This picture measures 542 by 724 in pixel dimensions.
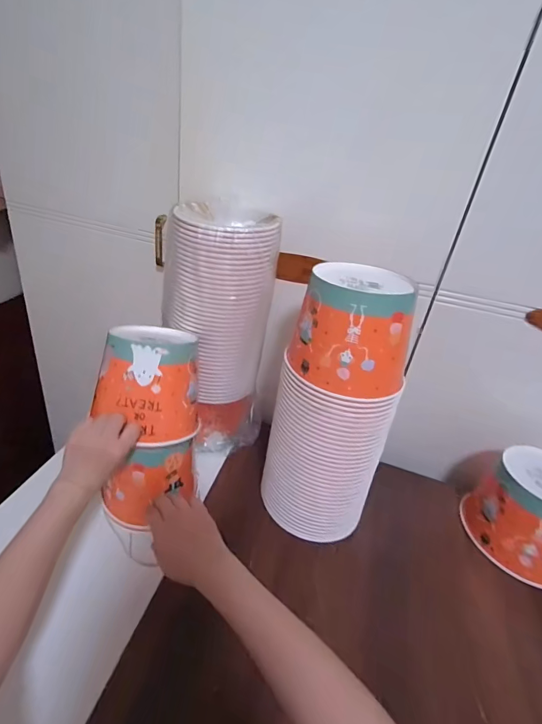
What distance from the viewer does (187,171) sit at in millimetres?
643

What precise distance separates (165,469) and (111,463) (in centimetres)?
10.4

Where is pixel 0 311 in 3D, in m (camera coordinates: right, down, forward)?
(-0.736, -0.143, 0.937)

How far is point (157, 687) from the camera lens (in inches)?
18.03

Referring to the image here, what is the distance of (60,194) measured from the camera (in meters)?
0.895

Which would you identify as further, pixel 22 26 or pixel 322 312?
pixel 22 26

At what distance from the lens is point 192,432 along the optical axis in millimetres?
554

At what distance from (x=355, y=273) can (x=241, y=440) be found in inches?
15.98

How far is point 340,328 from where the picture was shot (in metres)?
0.473

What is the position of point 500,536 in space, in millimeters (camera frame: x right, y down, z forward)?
(336, 253, 670)

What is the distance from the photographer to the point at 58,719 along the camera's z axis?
0.413 meters

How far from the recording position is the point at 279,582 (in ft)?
1.952

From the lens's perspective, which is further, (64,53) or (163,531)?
(64,53)

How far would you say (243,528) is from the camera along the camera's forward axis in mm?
645

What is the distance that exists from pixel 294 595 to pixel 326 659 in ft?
0.688

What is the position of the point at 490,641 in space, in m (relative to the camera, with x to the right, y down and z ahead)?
(0.272, 0.350, 0.583)

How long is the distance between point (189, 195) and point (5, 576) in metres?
0.610

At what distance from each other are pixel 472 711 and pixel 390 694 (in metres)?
0.086

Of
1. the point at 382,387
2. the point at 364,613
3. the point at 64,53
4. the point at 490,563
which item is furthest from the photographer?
the point at 64,53

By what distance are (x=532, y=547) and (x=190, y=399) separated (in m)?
0.541

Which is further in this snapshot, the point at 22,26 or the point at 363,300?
the point at 22,26

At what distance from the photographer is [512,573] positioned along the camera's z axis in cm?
66.4

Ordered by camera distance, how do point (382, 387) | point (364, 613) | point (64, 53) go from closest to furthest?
point (382, 387)
point (364, 613)
point (64, 53)
